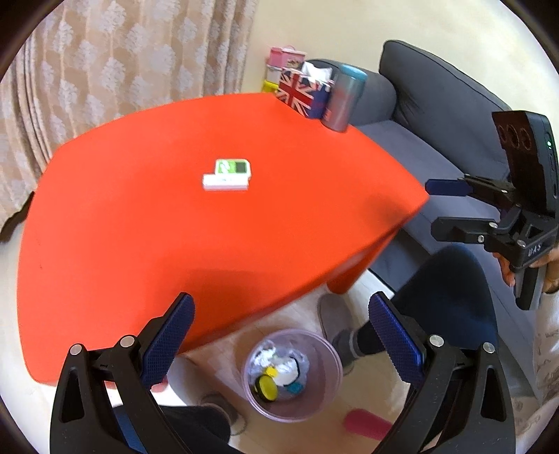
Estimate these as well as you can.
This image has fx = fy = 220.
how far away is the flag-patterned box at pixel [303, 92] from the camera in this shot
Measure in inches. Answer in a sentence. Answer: The flag-patterned box at pixel [303, 92] sits about 17 in away.
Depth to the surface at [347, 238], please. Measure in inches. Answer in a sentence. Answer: That's 10 in.
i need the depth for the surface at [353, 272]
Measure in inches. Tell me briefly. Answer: Approximately 24 in.
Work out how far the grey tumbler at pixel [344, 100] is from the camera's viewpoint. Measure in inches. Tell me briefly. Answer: Roughly 15 in from the viewpoint.
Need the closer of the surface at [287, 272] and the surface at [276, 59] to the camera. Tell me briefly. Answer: The surface at [287, 272], by the look of it.
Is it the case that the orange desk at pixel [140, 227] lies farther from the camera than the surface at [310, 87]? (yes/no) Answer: No.
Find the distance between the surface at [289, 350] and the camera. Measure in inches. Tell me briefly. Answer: 21 in, roughly.
